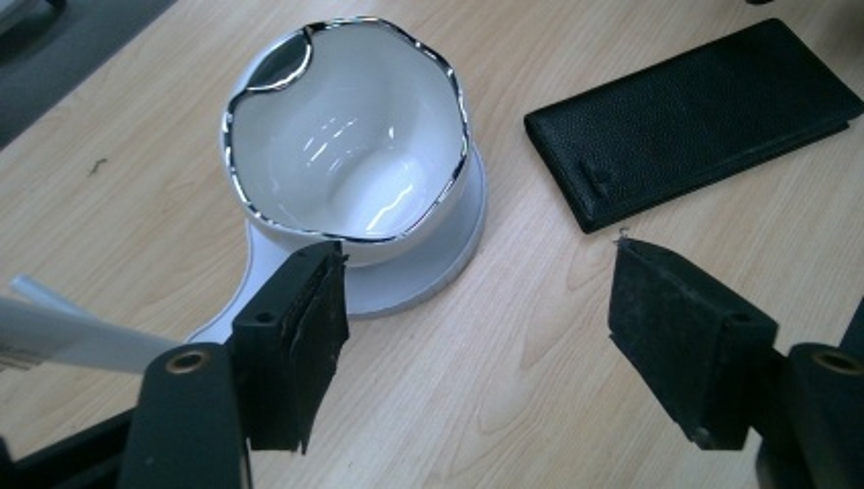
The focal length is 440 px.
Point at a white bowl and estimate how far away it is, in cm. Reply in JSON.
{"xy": [347, 143], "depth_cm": 29.9}
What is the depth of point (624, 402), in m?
0.24
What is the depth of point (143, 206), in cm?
34.3
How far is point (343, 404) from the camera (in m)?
0.26
